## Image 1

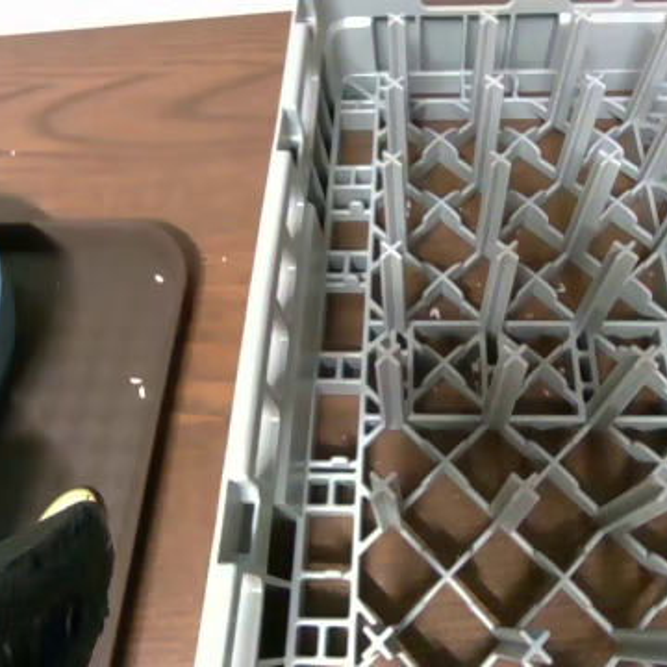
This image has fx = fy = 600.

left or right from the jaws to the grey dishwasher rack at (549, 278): right
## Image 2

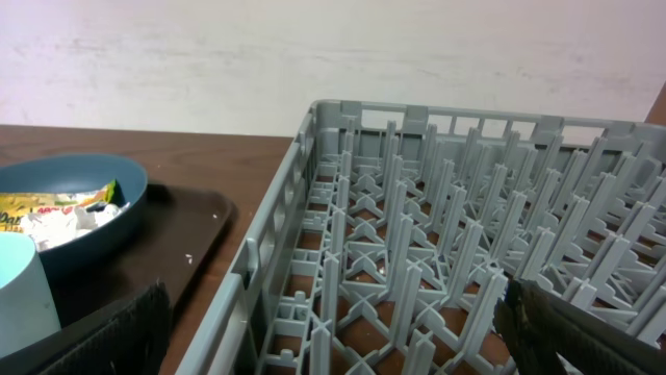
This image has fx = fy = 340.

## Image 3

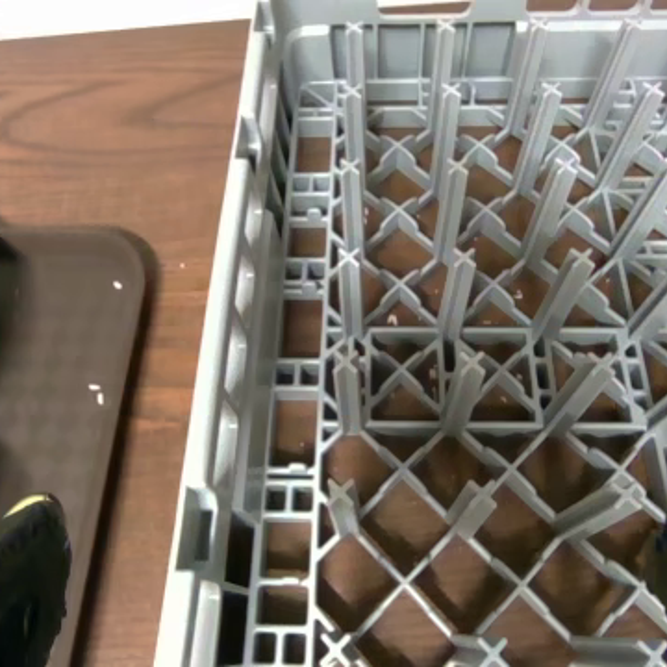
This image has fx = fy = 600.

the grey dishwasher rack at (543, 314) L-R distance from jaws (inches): right: 4
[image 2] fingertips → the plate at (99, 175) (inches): 17
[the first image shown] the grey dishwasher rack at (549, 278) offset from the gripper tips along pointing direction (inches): 10
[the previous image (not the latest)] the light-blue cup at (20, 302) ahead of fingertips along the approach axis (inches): 3
